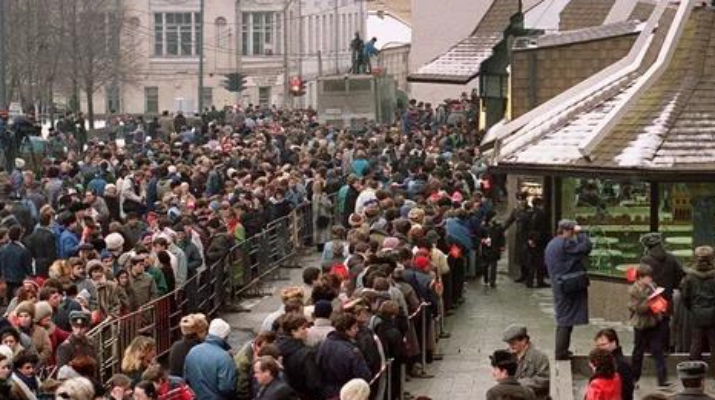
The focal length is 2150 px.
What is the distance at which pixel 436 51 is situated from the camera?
77.6 metres

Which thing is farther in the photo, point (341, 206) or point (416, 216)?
point (341, 206)

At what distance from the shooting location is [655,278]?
2200cm

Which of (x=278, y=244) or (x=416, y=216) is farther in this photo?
(x=278, y=244)

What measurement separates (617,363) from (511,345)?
0.90 metres

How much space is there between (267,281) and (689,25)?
10.0 meters

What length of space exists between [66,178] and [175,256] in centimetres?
1494

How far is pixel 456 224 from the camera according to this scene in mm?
30077

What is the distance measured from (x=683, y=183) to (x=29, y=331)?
8690 mm

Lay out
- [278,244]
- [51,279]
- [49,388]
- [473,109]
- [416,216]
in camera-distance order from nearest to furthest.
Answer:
[49,388]
[51,279]
[416,216]
[278,244]
[473,109]

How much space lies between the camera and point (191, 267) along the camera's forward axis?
27.3 metres

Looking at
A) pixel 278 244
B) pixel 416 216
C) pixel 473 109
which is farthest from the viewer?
pixel 473 109

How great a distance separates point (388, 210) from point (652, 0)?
31.8ft

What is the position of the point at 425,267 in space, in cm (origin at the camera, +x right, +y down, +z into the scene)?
(77, 76, 2429)

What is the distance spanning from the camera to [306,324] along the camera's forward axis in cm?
1766

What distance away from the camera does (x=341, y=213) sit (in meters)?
37.2

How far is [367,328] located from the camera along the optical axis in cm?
1919

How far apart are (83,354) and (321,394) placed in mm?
2029

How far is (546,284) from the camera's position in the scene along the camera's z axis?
31.1 m

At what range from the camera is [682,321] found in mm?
22022

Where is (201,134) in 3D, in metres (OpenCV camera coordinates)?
(-4.24, -1.80, 58.86)

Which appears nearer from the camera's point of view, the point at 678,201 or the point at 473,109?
the point at 678,201

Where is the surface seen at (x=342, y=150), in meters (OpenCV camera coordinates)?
(-0.32, -1.10, 48.07)
